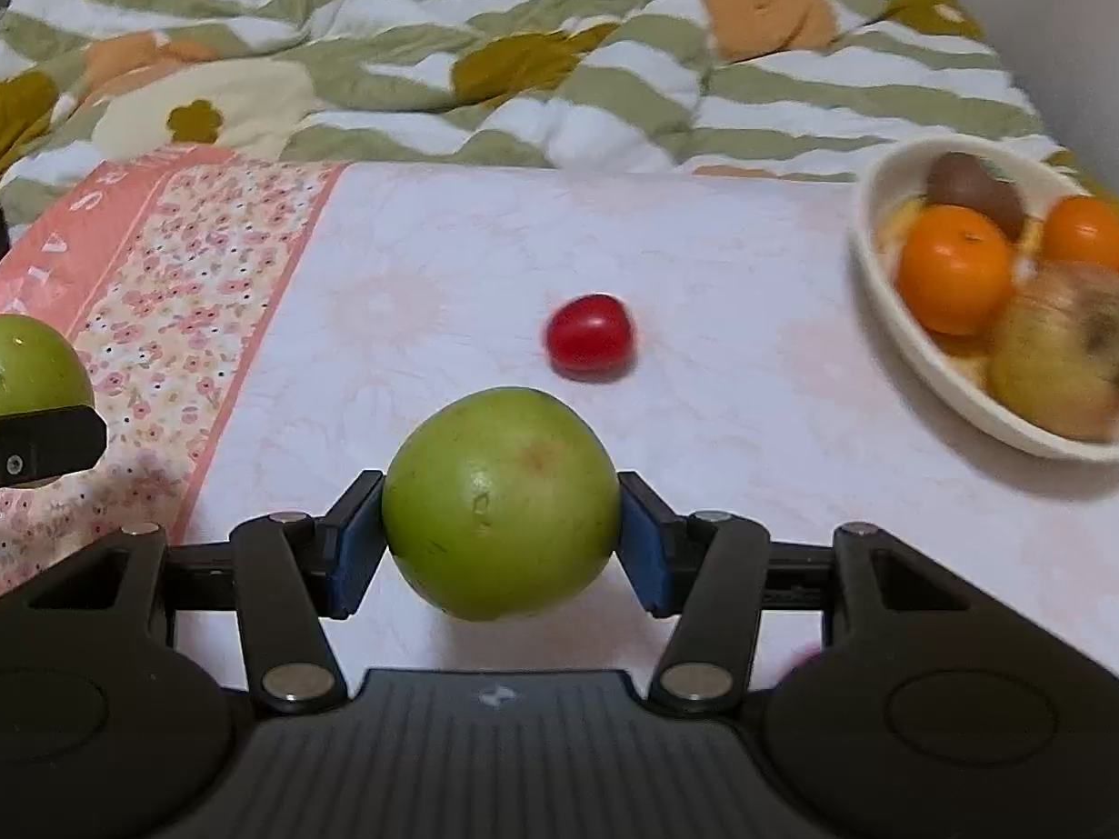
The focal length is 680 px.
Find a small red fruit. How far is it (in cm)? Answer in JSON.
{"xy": [588, 334], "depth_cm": 25.4}
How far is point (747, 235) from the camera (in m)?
0.307
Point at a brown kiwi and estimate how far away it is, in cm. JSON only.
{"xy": [963, 182], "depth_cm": 26.6}
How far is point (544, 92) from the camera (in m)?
0.645
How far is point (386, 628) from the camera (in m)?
0.208
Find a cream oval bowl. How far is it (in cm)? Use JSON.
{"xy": [896, 177], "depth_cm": 29.4}
